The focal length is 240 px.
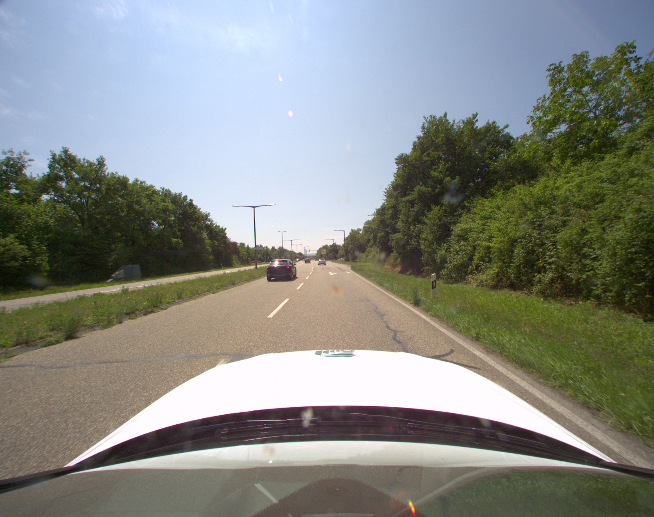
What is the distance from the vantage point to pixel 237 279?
52.5 ft

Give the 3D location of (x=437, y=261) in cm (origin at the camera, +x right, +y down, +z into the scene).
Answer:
(714, 33, 1653)

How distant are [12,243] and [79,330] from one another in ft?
65.5

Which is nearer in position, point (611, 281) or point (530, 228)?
point (611, 281)

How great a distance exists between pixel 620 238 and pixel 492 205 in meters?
7.91

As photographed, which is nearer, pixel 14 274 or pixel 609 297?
pixel 609 297

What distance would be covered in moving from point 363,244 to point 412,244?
55.6m

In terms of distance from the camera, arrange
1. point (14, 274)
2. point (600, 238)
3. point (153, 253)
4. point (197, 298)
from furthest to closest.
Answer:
point (153, 253), point (14, 274), point (197, 298), point (600, 238)

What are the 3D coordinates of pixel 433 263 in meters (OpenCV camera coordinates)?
(7.01, 0.41, 16.85)

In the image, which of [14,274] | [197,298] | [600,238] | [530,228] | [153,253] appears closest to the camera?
[600,238]

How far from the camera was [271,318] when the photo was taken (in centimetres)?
634

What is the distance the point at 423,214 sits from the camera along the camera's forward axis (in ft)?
61.4

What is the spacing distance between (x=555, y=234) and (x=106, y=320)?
40.7 ft

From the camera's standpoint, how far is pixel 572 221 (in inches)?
298

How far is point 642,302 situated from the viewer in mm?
5517

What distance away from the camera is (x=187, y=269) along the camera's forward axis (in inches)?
1591

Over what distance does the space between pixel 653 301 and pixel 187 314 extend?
11478 millimetres

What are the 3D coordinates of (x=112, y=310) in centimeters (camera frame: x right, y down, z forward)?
(-595, 143, 665)

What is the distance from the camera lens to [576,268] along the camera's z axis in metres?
7.13

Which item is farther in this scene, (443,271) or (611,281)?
(443,271)

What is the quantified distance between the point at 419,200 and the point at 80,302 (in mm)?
19586

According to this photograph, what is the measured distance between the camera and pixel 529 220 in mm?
9047

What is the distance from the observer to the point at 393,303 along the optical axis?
310 inches
